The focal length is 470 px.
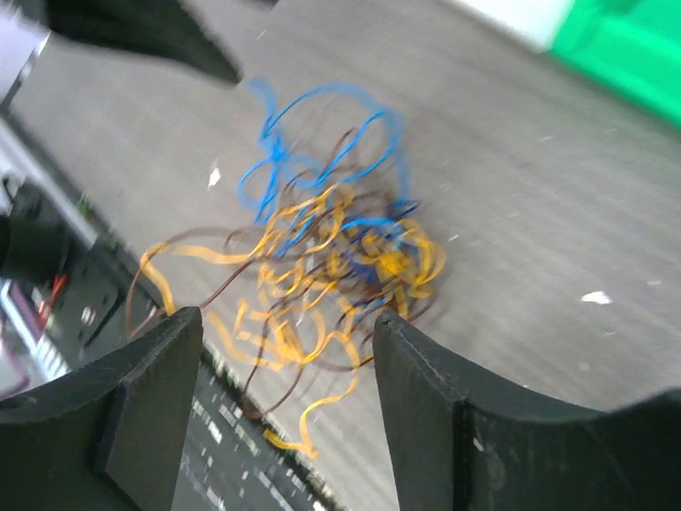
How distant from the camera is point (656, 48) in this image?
9.31 inches

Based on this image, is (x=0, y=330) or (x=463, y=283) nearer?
(x=463, y=283)

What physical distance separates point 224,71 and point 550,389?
0.770 feet

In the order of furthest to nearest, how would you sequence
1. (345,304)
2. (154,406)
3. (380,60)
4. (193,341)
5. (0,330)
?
(0,330)
(380,60)
(345,304)
(193,341)
(154,406)

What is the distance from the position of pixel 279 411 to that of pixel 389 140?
0.665 ft

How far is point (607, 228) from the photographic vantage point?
270 mm

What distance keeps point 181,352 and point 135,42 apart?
138mm

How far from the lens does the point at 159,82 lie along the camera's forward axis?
42.3 cm

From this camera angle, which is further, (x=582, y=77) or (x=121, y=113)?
(x=121, y=113)

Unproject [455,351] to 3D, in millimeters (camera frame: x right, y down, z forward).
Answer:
(68, 57, 286)

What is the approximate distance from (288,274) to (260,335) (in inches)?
1.92

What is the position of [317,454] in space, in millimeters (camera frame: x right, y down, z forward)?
(-15, 131, 303)

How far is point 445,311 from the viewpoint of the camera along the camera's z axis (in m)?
0.292

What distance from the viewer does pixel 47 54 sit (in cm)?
50.1

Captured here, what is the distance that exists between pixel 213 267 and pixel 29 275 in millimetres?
174

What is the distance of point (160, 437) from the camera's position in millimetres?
100

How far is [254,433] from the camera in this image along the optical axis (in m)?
0.321

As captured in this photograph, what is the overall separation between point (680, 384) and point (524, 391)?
0.700 ft

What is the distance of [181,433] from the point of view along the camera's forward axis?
0.390 feet

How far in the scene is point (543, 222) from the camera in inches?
11.12

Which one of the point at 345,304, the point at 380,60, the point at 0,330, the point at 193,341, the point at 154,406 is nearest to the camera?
the point at 154,406

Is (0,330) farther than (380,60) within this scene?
Yes

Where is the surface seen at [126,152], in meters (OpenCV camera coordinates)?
(-0.202, -0.098, 0.422)
